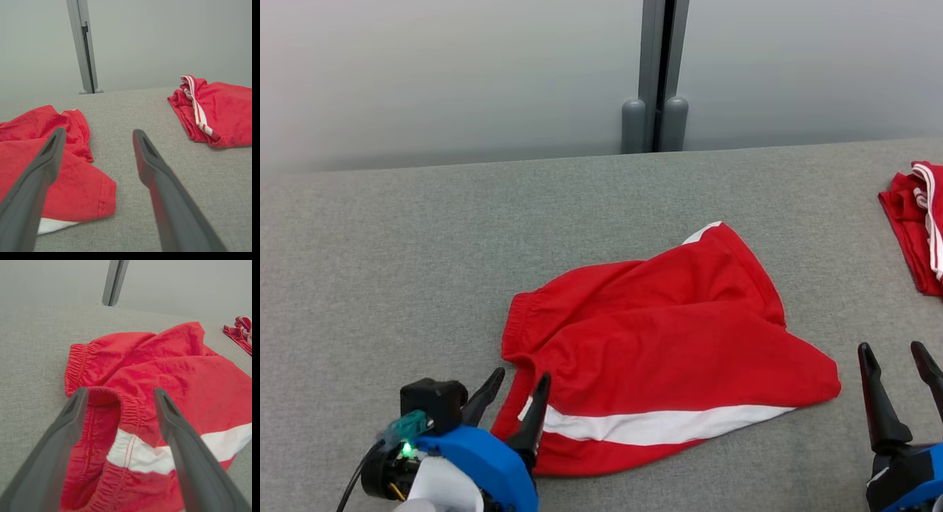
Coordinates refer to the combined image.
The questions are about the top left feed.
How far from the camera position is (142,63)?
2.237 feet

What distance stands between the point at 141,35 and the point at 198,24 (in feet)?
0.641

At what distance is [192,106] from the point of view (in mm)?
342

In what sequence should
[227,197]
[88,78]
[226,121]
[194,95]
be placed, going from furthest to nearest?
[88,78] → [194,95] → [226,121] → [227,197]

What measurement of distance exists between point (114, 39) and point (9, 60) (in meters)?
0.433

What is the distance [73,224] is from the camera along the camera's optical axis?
0.183m

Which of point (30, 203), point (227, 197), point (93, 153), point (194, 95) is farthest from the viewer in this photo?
point (194, 95)

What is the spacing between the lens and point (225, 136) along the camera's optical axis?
0.266 meters

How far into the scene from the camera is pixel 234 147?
27.4 centimetres

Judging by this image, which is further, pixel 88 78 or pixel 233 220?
pixel 88 78

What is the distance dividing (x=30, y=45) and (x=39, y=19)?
10.2cm

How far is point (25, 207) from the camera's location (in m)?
0.057

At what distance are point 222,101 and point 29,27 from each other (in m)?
0.656

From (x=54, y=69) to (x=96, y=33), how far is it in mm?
220

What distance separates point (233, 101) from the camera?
12.95 inches

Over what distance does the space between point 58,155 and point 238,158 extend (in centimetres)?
26.0

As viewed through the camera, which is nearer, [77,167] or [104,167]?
[77,167]

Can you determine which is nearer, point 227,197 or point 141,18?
point 227,197

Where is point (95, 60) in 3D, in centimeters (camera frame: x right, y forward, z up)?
(-12.1, 66.4, 25.8)

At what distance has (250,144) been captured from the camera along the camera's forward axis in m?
0.272

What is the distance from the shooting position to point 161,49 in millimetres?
656

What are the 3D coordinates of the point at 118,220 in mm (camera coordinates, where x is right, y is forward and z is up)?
(-9, 190, -104)

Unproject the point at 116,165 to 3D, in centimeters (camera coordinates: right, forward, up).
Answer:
(-1.4, 24.4, -5.6)
